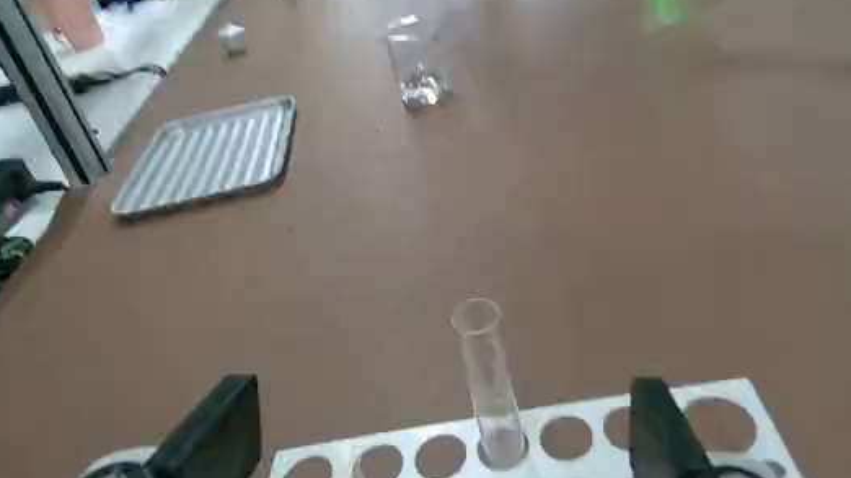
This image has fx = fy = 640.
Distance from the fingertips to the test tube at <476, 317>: 10.6 centimetres.
